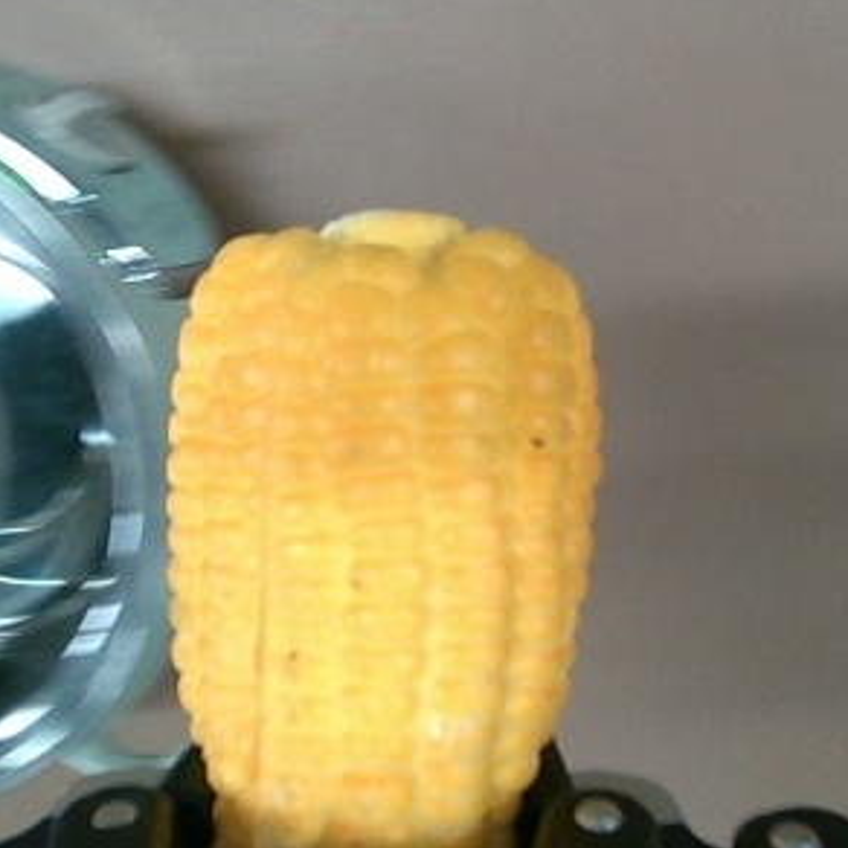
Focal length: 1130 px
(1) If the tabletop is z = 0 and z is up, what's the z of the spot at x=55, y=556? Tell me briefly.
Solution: It's 0.059 m up.
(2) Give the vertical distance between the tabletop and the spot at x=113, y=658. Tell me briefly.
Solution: Its height is 0.131 m.
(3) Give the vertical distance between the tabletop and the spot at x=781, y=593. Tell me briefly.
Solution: It's 0.000 m up.
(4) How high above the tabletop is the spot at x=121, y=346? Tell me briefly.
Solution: Its height is 0.131 m.
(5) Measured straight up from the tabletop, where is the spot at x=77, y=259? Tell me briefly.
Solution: It's 0.128 m up.
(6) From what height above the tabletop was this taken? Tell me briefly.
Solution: It's 0.450 m up.
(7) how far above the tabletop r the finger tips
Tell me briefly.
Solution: The drop is 0.301 m.
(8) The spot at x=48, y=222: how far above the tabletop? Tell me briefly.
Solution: It's 0.128 m up.
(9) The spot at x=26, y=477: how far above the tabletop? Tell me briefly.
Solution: Its height is 0.043 m.
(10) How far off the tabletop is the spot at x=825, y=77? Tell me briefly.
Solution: Its height is 0.000 m.
